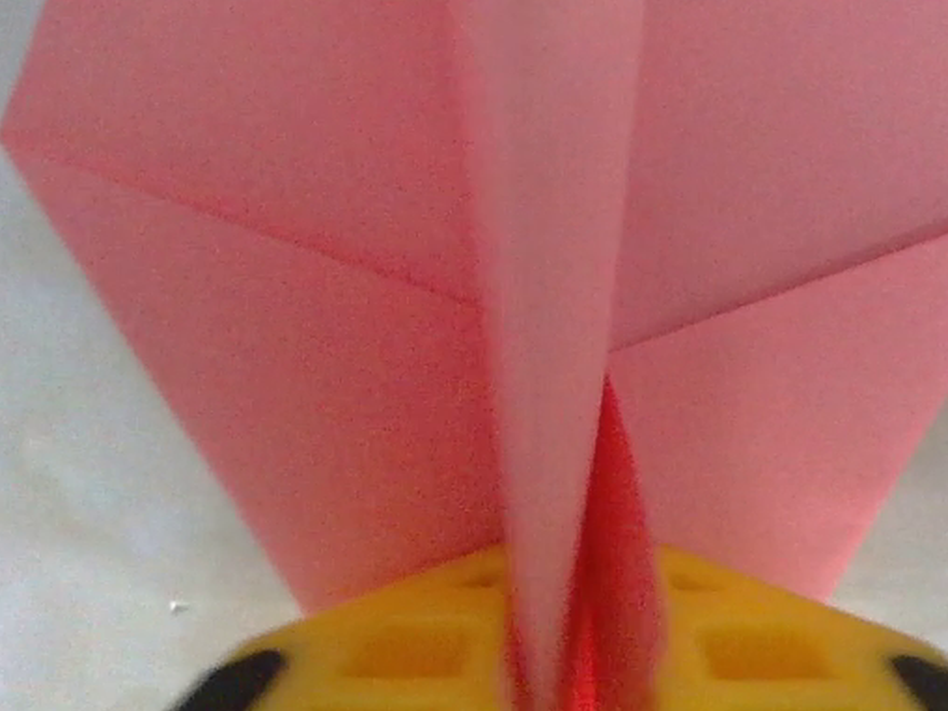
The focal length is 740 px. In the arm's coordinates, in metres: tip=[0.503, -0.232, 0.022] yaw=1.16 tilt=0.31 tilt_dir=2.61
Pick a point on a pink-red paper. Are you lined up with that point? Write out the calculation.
Pink-red paper: pixel (409, 146)
Where the gripper would land: (587, 578)
Error right in the picture ≈ -0.020 m
Error up in the picture ≈ 0.053 m
Picture right, in the arm's axes = (cos(yaw), sin(yaw)) = (cos(1.16), sin(1.16)) = (0.399, 0.917)
Picture up, in the arm's axes = (-sin(yaw), cos(yaw)) = (-0.917, 0.399)
Move = error right × picture right + error up × picture up = -0.020 × (0.399, 0.917) + 0.053 × (-0.917, 0.399) = (-0.057, 0.003) m
Goal = tip + move = (0.503, -0.232) + (-0.057, 0.003) = (0.446, -0.229) m
Distance to move = √((-0.057)² + 0.003²) = 0.057 m
Lined up (within 0.02 m)? 0.057 ≥ 0.02, so no
